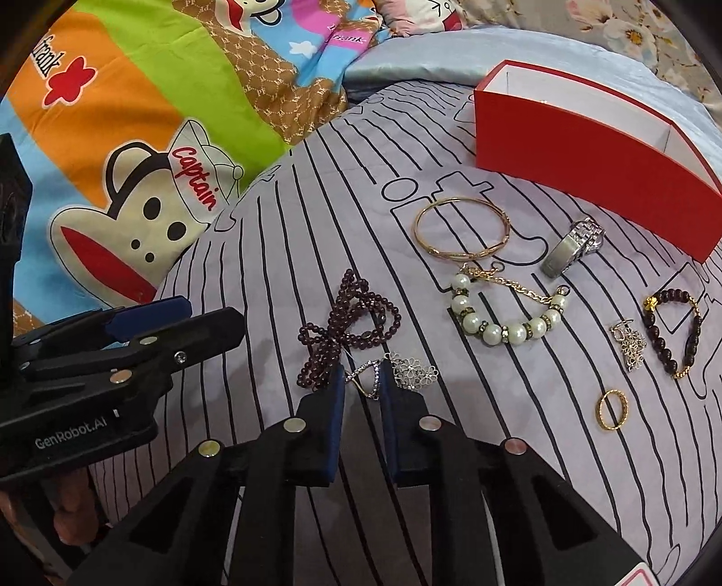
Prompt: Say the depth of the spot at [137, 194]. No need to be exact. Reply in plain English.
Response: About 19 centimeters from the camera.

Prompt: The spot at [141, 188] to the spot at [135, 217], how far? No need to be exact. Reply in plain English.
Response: Close to 3 centimeters.

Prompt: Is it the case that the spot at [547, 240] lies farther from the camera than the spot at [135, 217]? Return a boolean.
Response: False

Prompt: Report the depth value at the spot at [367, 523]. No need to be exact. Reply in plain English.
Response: 9 centimeters from the camera.

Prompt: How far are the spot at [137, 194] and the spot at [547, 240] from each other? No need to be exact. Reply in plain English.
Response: I get 33 centimeters.

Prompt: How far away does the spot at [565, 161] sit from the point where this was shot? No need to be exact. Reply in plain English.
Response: About 13 centimeters from the camera.

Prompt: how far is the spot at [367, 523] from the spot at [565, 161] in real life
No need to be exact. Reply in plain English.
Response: Close to 24 centimeters.

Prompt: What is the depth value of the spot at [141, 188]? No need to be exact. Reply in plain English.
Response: Roughly 19 centimeters.

